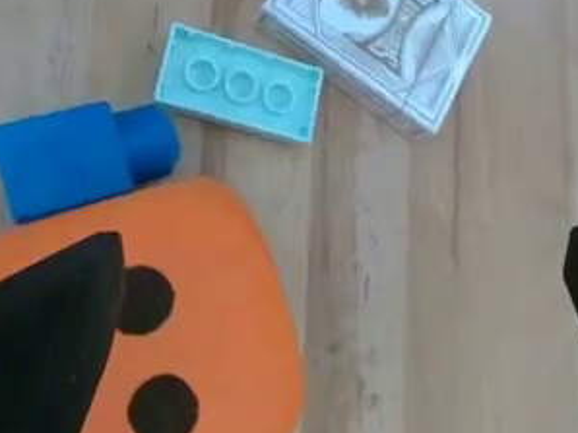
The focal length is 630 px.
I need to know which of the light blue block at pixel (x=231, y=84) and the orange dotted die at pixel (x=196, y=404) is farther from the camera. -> Between the orange dotted die at pixel (x=196, y=404) and the light blue block at pixel (x=231, y=84), the one that lies farther from the camera is the light blue block.
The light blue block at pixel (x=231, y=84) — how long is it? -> At its longest, the light blue block at pixel (x=231, y=84) measures roughly 2.5 inches.
